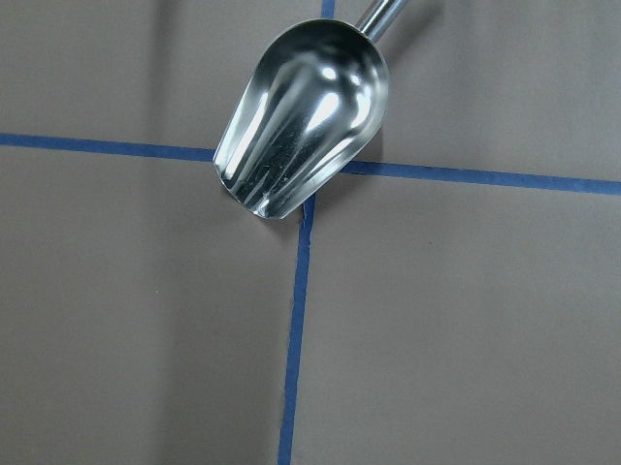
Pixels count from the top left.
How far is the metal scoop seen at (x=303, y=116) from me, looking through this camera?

approximately 0.327 m

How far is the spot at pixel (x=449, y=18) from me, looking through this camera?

approximately 0.346 m

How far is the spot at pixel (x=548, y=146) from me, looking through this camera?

approximately 0.338 m

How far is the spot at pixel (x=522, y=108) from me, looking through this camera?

approximately 0.340 m

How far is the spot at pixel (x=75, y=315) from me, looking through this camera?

approximately 0.357 m

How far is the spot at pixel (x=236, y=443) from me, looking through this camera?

approximately 0.346 m

